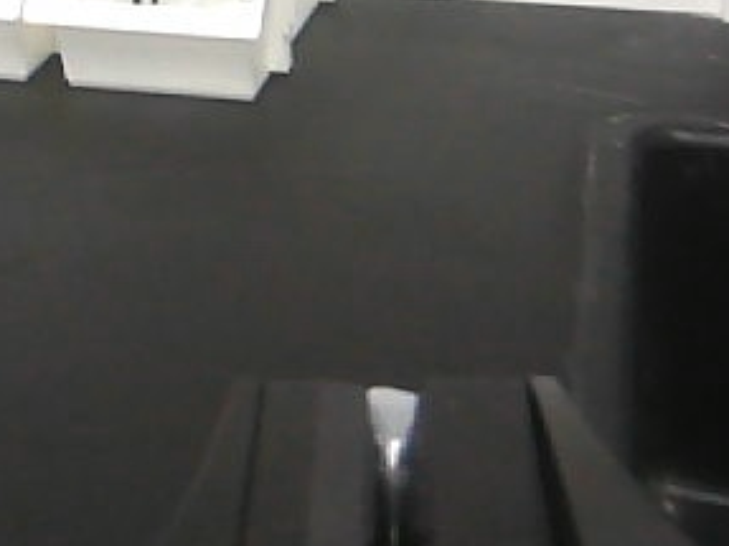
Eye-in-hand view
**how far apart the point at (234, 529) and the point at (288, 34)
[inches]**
distance from the point at (234, 529) to the point at (288, 34) is roughly 29.8 inches

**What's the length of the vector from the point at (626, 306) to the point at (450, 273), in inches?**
The point at (450, 273) lies at a distance from the point at (626, 306) of about 3.5 inches.

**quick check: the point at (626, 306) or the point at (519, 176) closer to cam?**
Measured from the camera, the closer of the point at (626, 306) and the point at (519, 176) is the point at (626, 306).

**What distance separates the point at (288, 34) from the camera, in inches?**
The point at (288, 34) lies at roughly 32.8 inches from the camera.

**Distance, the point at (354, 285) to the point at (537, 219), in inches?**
The distance of the point at (354, 285) from the point at (537, 219) is about 4.5 inches.

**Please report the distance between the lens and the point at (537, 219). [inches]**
The camera sees the point at (537, 219) at a depth of 26.3 inches.

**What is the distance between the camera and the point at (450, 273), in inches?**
Looking through the camera, the point at (450, 273) is about 24.6 inches away.

